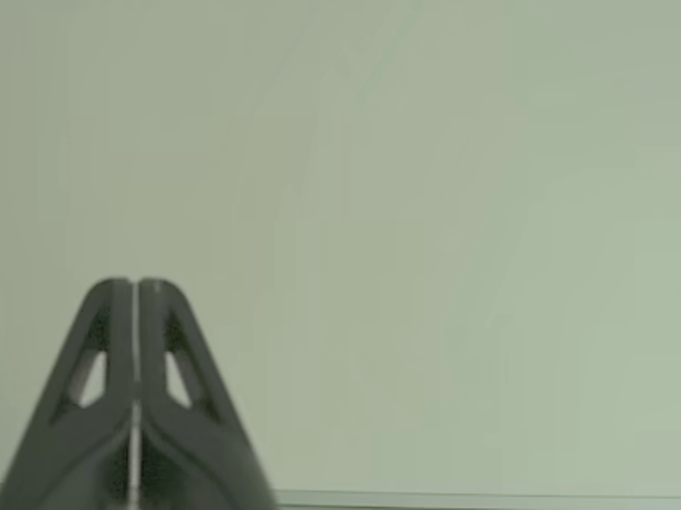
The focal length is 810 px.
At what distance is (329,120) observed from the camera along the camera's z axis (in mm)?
626

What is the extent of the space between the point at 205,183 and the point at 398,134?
15.2 cm

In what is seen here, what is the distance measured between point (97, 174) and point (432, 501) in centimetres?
54.0

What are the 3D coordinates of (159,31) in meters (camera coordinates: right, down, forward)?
(-0.126, -0.162, 0.564)

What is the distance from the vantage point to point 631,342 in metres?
0.800

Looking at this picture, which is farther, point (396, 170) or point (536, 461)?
point (536, 461)

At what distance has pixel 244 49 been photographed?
1.914 feet

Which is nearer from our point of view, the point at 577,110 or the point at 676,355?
the point at 577,110

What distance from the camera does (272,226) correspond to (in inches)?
26.86

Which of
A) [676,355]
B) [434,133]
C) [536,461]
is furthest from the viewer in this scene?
[536,461]

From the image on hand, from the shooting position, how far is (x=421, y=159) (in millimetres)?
658

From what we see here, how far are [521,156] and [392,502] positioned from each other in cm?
44.4

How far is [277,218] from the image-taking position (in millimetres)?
677

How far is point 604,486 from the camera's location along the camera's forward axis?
0.936 metres

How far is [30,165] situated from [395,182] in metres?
0.293

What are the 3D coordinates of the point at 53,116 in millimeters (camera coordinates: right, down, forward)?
(-217, -109, 589)

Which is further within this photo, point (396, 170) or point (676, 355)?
point (676, 355)

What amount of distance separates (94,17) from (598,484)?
2.332 feet

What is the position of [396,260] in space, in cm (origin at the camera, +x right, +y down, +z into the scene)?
(4.6, 0.4, 71.9)

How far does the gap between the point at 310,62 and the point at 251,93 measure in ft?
0.158

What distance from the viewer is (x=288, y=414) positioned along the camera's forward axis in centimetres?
82.5

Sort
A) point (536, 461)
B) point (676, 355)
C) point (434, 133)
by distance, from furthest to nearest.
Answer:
1. point (536, 461)
2. point (676, 355)
3. point (434, 133)

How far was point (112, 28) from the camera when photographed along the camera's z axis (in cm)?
55.6
